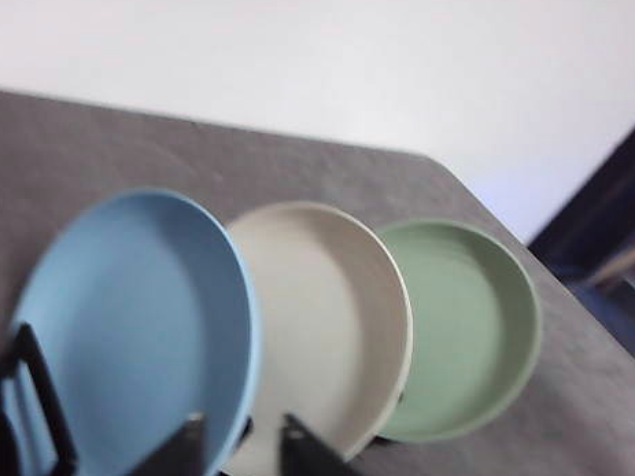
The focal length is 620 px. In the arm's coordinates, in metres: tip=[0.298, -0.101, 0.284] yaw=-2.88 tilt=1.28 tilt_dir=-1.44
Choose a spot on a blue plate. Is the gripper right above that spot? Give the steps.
Blue plate: pixel (140, 305)
Going straight down, the gripper lands: below the image
Error right in the image ≈ -0.005 m
Error up in the image ≈ 0.221 m
Image right, in the arm's axes = (cos(yaw), sin(yaw)) = (cos(-2.88), sin(-2.88)) = (-0.966, -0.259)
Image up, in the arm's axes = (-sin(yaw), cos(yaw)) = (0.259, -0.966)
Move = error right × image right + error up × image up = -0.005 × (-0.966, -0.259) + 0.221 × (0.259, -0.966) = (0.062, -0.212) m
Goal = tip + move = (0.298, -0.101) + (0.062, -0.212) = (0.360, -0.313) m
Length of the move = √(0.062² + (-0.212)²) = 0.221 m
Lined up (within 0.02 m)? 0.221 ≥ 0.02, so no
